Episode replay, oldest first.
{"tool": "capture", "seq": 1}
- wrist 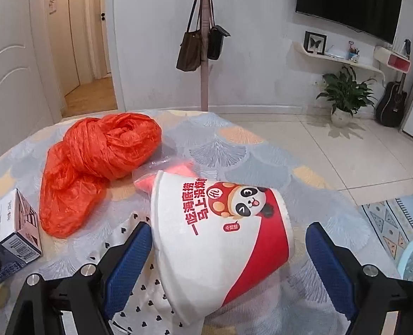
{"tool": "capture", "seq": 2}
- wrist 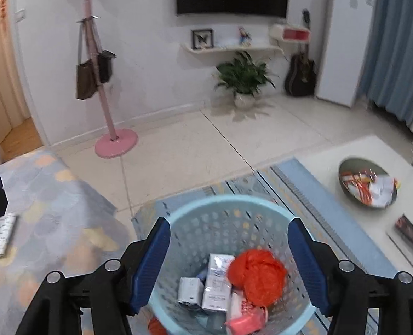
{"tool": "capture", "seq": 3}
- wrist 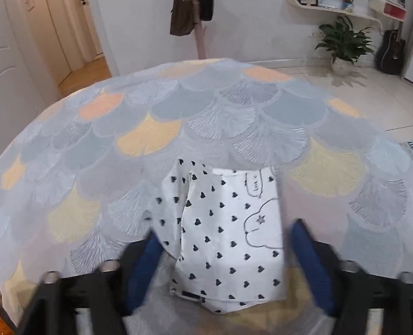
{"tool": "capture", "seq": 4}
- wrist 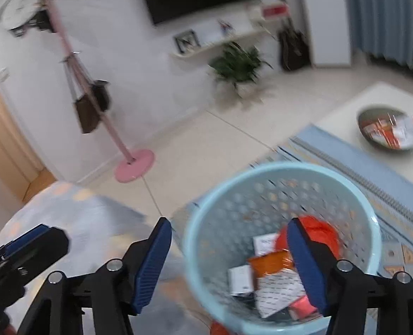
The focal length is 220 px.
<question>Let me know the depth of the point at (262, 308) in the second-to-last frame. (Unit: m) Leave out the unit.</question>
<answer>0.095</answer>
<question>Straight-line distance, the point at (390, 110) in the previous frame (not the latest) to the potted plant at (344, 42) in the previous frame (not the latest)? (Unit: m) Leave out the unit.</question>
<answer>0.651</answer>
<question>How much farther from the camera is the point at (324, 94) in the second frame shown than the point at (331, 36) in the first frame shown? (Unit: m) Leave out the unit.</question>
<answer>0.815</answer>
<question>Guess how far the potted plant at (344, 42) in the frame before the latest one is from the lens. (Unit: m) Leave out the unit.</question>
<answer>1.231</answer>
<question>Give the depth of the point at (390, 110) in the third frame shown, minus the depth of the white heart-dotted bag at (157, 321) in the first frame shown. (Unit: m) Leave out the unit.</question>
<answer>1.100</answer>
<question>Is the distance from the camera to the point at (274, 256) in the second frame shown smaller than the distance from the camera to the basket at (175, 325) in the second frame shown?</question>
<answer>no</answer>
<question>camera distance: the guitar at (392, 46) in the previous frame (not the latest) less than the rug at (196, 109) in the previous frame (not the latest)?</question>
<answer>no</answer>
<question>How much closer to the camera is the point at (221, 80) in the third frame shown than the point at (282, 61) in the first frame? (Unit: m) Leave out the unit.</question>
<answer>1.257</answer>
